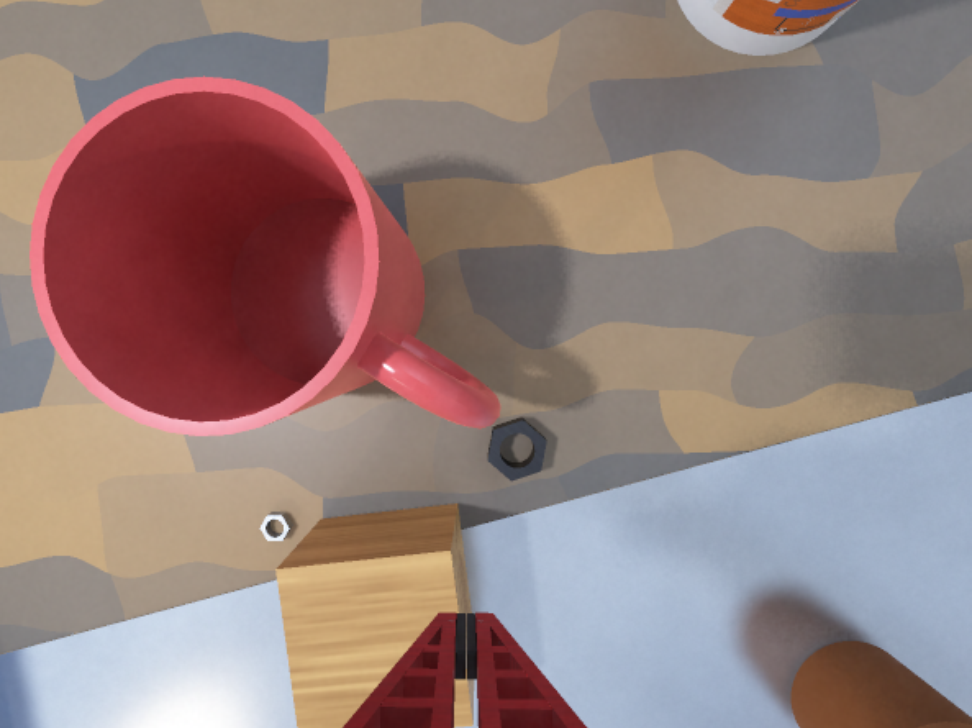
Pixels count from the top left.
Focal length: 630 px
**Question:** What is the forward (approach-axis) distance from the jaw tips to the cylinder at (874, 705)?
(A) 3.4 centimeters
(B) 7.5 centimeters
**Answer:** B

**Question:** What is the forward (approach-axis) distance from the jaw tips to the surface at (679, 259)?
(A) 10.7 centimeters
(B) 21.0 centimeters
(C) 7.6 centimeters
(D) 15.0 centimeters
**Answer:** A

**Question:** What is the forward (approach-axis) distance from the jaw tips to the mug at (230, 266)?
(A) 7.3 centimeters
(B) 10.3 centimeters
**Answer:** B

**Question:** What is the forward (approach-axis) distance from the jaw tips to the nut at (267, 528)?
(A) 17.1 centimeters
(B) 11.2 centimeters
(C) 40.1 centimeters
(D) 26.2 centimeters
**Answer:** B

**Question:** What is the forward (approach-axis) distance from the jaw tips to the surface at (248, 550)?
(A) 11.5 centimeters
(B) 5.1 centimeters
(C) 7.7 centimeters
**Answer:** A

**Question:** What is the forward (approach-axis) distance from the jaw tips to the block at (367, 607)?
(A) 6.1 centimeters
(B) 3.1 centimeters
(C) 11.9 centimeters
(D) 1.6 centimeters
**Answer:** A

